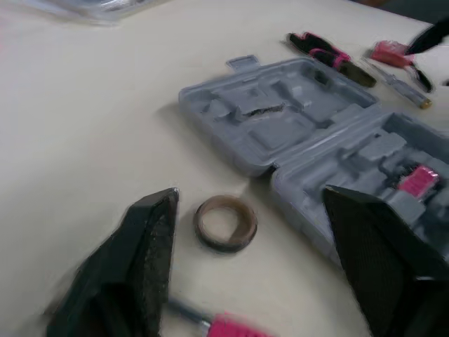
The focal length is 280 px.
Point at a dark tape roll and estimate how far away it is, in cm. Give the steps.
Location: (243, 234)
Endpoints: (197, 210), (253, 237)
Size in the image = sqrt((253 - 197)^2 + (237 - 210)^2) = 62 px
Actual size: about 4.0 cm
Distance from the camera = focal length * actual size / size in the image = 280 * 4.0 / 62 = 18.1 cm
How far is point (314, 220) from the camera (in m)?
0.18
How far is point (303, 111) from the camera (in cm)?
28.6
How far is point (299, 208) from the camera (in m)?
0.19
